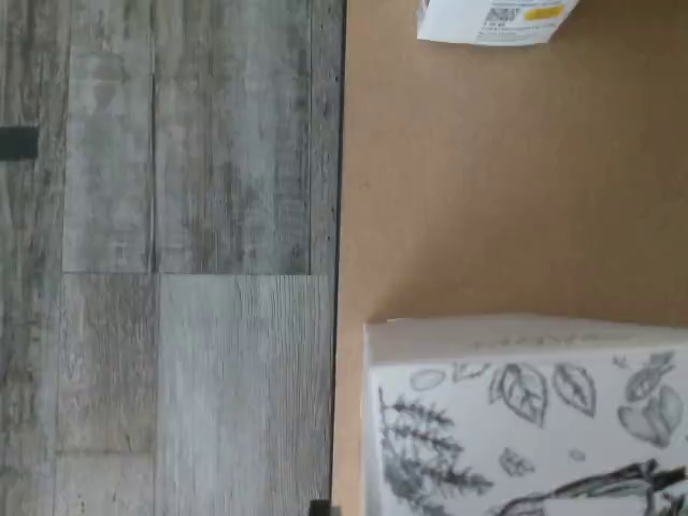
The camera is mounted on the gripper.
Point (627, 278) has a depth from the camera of 11.1 inches.
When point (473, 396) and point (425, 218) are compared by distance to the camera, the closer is point (473, 396).
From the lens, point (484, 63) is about 11.3 inches away.
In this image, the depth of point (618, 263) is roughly 11.1 inches.
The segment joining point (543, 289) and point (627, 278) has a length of 1.4 inches.
